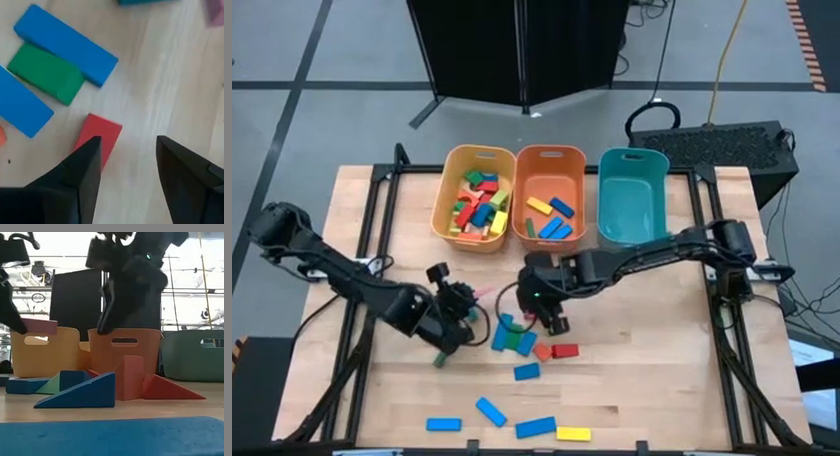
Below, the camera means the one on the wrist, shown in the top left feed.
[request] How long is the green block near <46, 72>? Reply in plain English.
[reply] Measured along its longest side, the green block near <46, 72> is about 62 mm.
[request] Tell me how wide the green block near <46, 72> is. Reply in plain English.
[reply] Side to side, the width of the green block near <46, 72> is about 30 mm.
